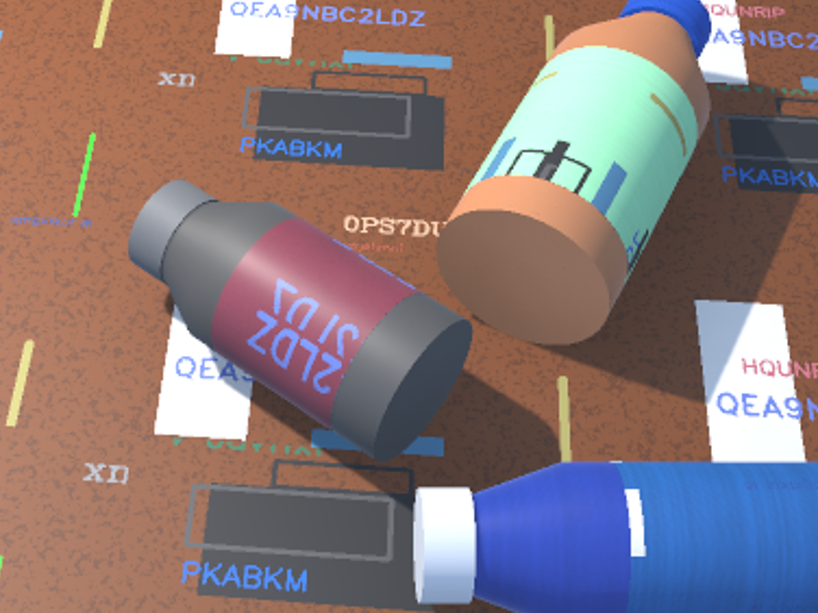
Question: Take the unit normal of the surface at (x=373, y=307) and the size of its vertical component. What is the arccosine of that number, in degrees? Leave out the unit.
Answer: 0

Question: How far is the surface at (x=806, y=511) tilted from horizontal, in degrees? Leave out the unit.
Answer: 5

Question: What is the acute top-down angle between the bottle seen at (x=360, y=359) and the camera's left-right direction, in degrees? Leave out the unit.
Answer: 36

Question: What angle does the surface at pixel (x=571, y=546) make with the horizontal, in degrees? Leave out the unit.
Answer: 34

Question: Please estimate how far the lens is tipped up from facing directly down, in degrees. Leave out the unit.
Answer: 38

